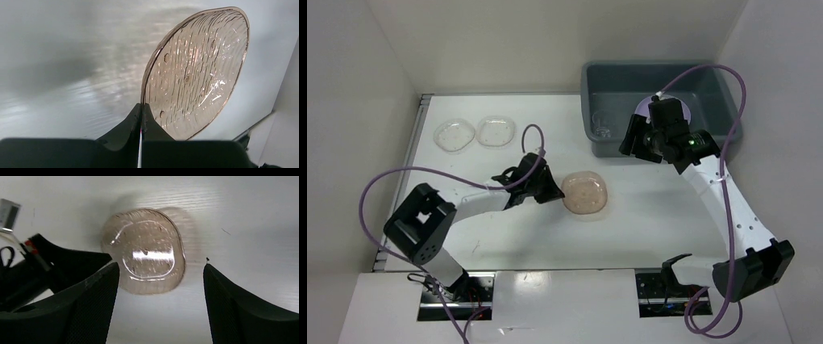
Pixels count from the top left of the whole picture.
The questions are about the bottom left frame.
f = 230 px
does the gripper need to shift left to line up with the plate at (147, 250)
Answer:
yes
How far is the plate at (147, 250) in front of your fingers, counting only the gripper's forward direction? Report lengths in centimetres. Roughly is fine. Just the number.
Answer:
14
